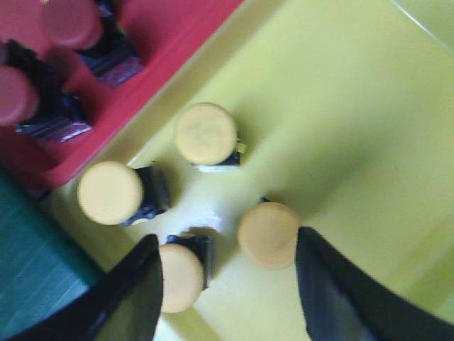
Pushing the yellow plastic tray near [336, 89] rightward: does that bring it nearer the image centre?
=> no
If I want to set a napkin beside the yellow mushroom-head push button near [268, 226] on the side facing the yellow-capped button near [109, 190], which side of the yellow mushroom-head push button near [268, 226] is that in the image, right or left?
=> left
